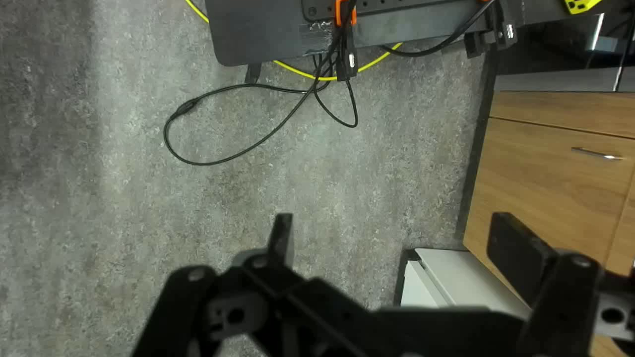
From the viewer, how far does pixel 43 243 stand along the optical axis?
1416 millimetres

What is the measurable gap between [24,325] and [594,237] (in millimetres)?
1987

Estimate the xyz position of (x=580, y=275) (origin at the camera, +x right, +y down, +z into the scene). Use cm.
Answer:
(7.6, 2.8, 10.5)

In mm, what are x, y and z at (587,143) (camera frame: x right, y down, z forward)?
(575, -76, 780)

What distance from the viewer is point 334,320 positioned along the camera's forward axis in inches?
3.30

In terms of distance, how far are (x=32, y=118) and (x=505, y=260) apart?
1.620 m

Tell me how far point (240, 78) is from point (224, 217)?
0.532 metres

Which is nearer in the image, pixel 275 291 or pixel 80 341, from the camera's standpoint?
pixel 275 291

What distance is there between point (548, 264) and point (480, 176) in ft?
4.030

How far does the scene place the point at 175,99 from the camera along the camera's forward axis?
130.1 cm

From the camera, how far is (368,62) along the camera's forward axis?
126.9 centimetres

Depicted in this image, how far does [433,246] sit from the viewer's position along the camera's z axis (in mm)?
1479

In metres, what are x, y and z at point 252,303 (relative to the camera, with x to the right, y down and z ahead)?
(-0.021, 0.039, 0.113)

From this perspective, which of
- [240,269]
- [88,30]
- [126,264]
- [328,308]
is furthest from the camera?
[126,264]

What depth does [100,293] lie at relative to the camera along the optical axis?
1477 mm

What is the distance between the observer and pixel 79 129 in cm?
131.9

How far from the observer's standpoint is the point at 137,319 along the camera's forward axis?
4.967ft

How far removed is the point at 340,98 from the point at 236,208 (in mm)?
573

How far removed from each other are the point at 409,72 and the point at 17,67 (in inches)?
53.76

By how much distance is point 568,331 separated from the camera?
0.258 ft

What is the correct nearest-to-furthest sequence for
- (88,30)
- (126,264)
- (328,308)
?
(328,308) → (88,30) → (126,264)

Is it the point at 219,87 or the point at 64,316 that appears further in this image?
the point at 64,316

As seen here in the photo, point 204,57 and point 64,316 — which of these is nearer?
point 204,57
